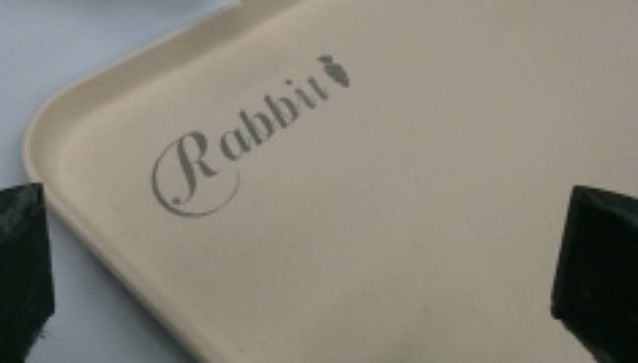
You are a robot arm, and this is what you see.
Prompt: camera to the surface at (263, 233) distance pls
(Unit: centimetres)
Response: 19 centimetres

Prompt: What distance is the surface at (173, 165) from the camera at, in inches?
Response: 8 inches

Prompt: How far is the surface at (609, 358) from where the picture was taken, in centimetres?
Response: 9 centimetres

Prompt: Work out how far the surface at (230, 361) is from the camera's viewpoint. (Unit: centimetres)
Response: 16 centimetres

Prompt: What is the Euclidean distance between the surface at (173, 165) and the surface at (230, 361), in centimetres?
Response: 7 centimetres

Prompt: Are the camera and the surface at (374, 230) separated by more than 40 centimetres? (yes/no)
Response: No

